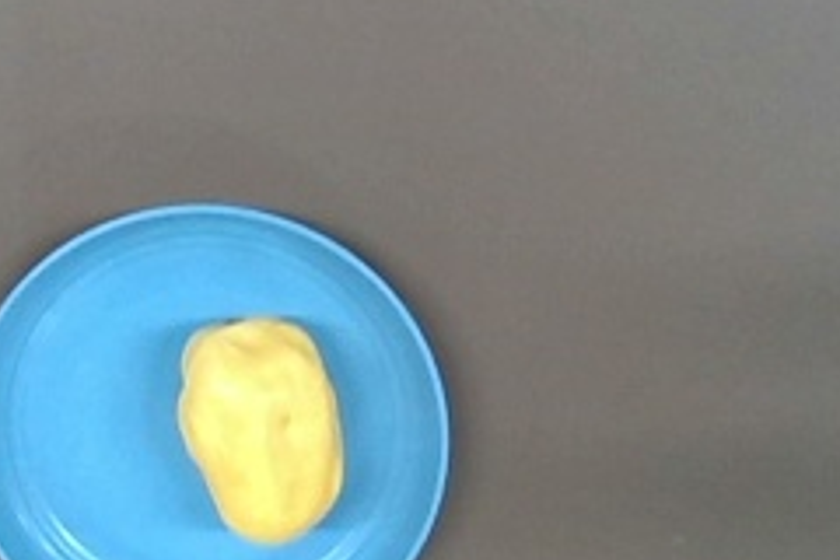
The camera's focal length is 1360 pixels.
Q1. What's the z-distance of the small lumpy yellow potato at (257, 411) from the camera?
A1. 51.3 centimetres.

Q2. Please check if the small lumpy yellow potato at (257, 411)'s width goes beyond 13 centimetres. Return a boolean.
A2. False

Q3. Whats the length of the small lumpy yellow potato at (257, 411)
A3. 8.6 centimetres.

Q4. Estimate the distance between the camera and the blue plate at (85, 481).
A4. 56.9 centimetres.

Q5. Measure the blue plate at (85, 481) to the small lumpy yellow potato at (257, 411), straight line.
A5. 9.9 centimetres.

